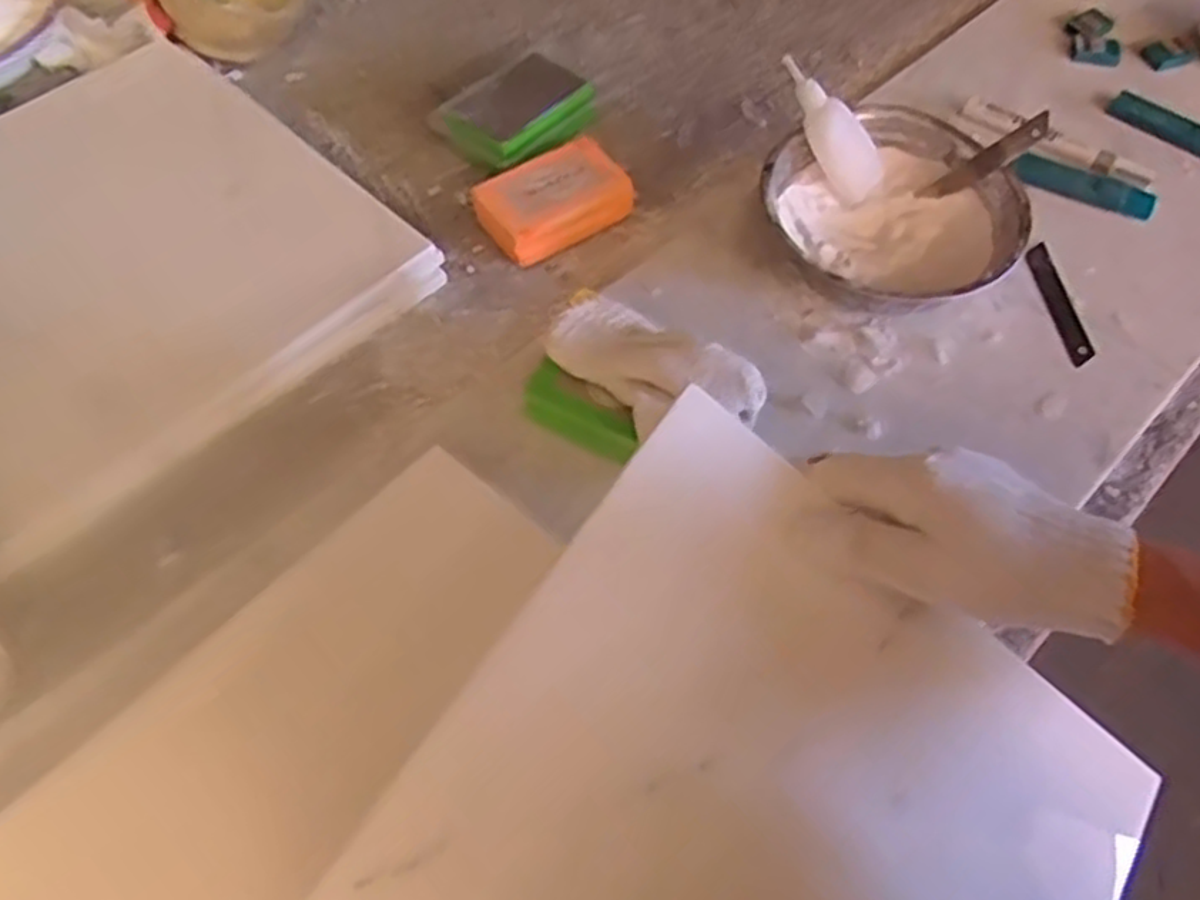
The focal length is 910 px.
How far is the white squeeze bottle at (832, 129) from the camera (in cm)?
58.8
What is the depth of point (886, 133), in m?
0.565
